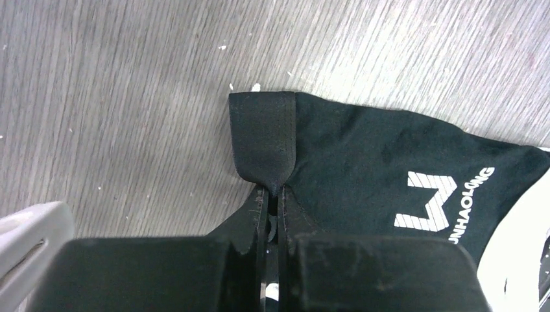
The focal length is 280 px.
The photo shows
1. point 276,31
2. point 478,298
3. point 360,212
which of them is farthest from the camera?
point 360,212

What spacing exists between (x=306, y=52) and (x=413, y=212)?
103 millimetres

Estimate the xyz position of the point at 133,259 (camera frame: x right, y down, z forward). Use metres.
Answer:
(-0.016, 0.012, 0.033)

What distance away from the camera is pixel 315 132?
0.464 ft

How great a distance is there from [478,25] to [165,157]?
16.9 centimetres

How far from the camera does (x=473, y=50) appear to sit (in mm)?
137

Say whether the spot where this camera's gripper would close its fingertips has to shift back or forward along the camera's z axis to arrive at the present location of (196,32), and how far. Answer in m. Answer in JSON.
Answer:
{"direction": "back", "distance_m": 0.018}

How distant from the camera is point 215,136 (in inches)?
5.65

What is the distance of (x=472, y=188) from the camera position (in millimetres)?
151

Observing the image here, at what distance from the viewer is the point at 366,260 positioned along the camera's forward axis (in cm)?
3.3

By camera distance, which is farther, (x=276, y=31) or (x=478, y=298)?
(x=276, y=31)

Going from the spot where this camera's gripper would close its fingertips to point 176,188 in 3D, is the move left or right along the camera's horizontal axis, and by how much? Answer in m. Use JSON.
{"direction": "left", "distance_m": 0.050}

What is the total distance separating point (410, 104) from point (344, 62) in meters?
0.040

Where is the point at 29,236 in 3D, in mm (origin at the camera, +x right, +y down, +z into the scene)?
(-77, 25, 87)

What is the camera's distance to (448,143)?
14.5 centimetres

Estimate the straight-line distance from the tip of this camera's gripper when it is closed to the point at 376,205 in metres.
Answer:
0.058

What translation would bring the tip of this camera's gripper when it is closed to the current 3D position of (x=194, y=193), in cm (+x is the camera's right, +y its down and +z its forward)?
(-4.0, 0.1, 0.1)

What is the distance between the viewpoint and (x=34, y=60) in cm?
13.2

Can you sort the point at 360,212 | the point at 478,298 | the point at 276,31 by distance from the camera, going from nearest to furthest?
the point at 478,298, the point at 276,31, the point at 360,212

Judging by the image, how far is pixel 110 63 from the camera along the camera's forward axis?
0.133 meters

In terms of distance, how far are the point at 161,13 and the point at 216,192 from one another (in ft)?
0.297

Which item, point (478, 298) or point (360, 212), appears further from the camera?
point (360, 212)

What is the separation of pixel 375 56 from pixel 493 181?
0.311 feet

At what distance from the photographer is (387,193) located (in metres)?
0.150

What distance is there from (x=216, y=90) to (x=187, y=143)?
1.22 inches

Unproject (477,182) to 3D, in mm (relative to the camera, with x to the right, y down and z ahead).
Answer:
(110, 14, 150)

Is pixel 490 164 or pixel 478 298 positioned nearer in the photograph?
pixel 478 298
